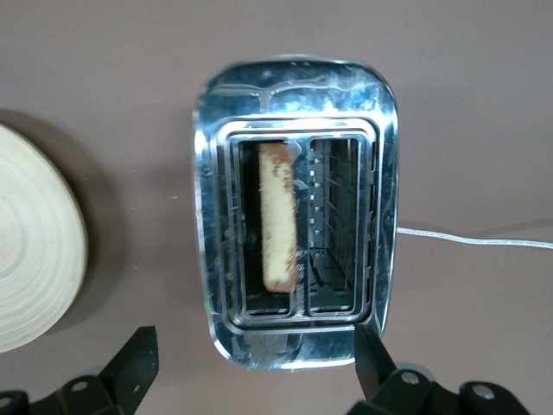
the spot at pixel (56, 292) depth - 410 millimetres
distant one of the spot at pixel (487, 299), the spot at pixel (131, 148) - the spot at pixel (487, 299)
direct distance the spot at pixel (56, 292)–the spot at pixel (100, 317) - 71 millimetres
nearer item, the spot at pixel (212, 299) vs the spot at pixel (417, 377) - the spot at pixel (417, 377)
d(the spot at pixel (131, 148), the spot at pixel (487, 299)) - 524 millimetres
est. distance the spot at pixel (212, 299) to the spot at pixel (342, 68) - 198 millimetres
